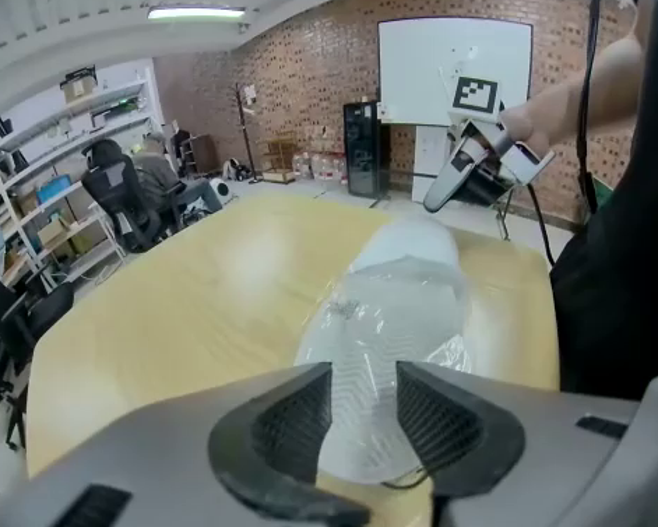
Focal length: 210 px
Distance of the spot at (277, 207) from the lens?
A: 0.11 m B: 0.21 m C: 0.81 m D: 0.42 m
Answer:
D
Report the depth value at the spot at (425, 165).
A: 1.26 m B: 0.57 m C: 1.86 m D: 0.85 m
Answer:
C
Quick one: depth of the spot at (240, 151)?
A: 2.46 m B: 1.01 m C: 3.85 m D: 1.57 m
Answer:
C
I need the actual distance from the spot at (425, 165) to the spot at (289, 151), not the on-screen one.
A: 14.07 m B: 4.05 m C: 2.18 m D: 7.55 m
Answer:
C
what depth is the spot at (330, 183) at
A: 1.65 m B: 2.75 m C: 4.59 m
Answer:
B
Is the spot at (377, 181) more in the foreground than the spot at (289, 151)?
A: Yes B: No
Answer:
A
How long would a straight line from the spot at (330, 183) to the spot at (238, 297) be?
A: 2.76 m B: 8.37 m C: 4.81 m D: 1.59 m
Answer:
A
